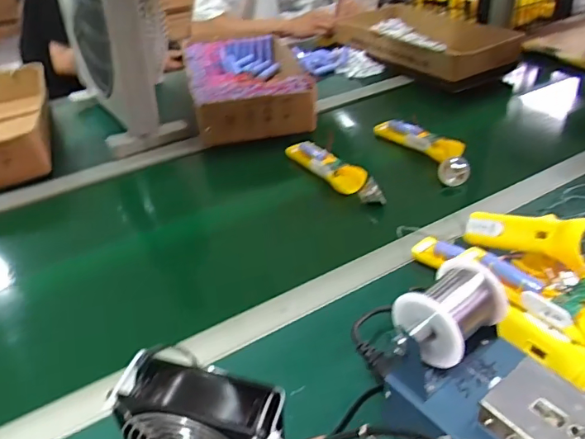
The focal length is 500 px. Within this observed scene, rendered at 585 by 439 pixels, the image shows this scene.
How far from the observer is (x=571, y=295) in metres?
0.51

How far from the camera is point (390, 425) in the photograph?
0.43 m

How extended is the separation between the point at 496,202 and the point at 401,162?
226 mm

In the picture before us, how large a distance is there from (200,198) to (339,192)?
342 millimetres

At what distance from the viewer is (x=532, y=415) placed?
360 millimetres

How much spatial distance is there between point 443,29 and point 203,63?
0.62 metres

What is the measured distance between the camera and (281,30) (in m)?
1.26

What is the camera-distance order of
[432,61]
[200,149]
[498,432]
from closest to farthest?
[498,432] → [200,149] → [432,61]

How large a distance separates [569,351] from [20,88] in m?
1.10

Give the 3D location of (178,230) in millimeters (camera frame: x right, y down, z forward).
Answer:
(-238, 23, 1055)

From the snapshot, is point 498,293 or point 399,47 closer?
point 498,293

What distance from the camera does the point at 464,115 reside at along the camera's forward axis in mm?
1092

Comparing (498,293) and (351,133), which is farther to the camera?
(351,133)

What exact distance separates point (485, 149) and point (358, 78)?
0.40 metres

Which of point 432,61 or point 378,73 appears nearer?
point 432,61

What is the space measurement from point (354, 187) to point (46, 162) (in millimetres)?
503

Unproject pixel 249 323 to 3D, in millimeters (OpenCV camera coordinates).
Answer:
(-49, 116, 565)

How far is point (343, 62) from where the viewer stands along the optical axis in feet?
3.82

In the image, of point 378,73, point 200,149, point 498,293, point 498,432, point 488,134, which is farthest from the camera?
point 488,134

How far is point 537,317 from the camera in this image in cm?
49.8

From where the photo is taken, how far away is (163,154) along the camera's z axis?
88.7 cm

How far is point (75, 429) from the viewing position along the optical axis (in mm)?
466

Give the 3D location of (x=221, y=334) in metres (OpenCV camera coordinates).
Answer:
(-0.078, 0.125, 0.549)
